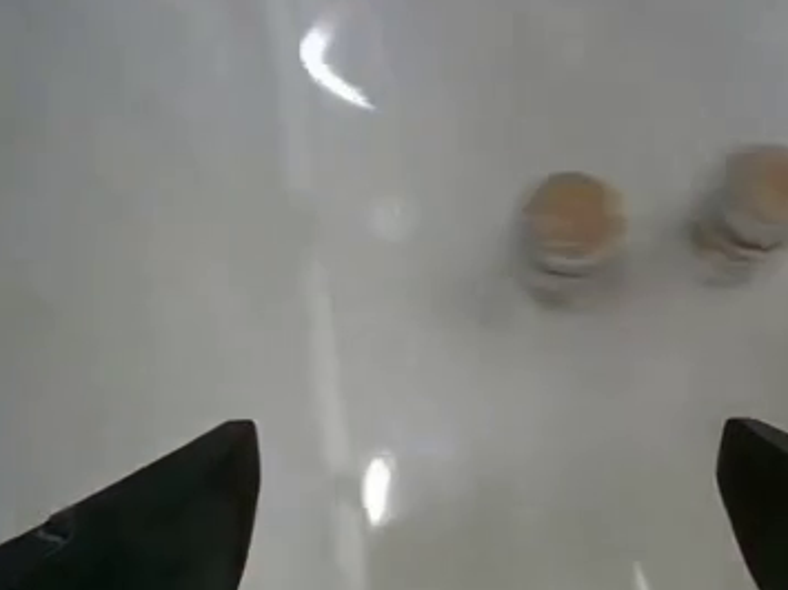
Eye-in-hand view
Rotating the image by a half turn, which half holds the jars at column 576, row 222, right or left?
Left.
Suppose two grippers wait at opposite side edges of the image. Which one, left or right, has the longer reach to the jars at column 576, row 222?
Left.
